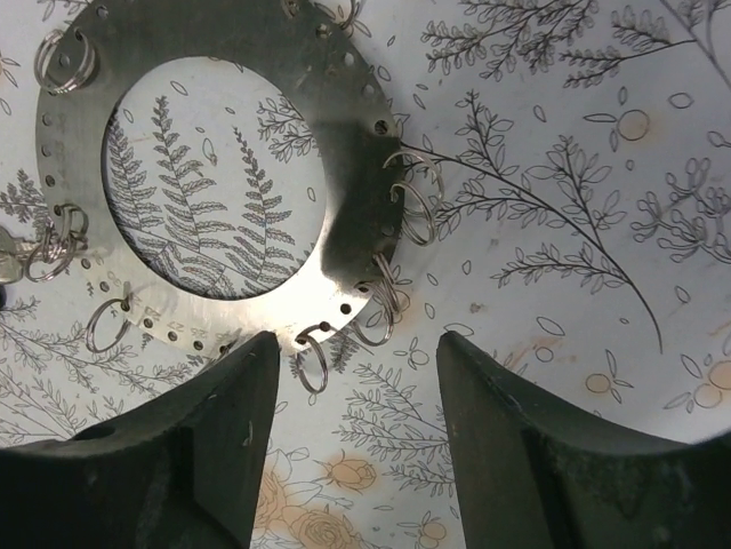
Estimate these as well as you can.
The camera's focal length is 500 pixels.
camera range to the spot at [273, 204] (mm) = 178
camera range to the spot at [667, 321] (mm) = 168
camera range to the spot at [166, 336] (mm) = 203
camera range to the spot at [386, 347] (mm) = 189
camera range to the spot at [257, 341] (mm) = 132
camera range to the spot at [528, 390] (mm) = 97
